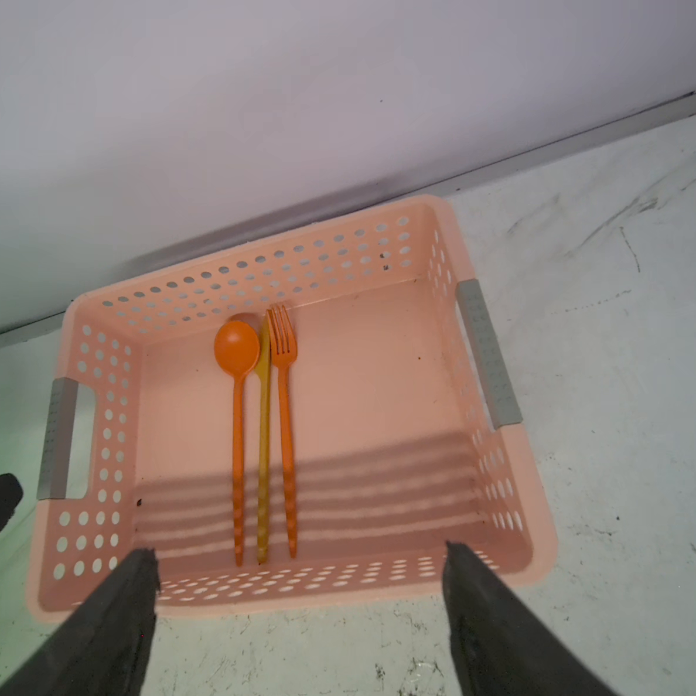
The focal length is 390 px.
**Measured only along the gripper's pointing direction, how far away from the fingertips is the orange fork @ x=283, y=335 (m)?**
~0.237m

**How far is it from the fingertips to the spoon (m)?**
~0.242m

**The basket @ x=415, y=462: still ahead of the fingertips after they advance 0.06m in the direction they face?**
yes

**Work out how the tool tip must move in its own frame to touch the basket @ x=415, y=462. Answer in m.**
0.089m to the right, 0.109m down, 0.149m forward

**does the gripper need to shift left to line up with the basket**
no

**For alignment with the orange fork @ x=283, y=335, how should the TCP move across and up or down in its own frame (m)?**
0.005m to the left, 0.058m down

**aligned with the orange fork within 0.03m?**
no

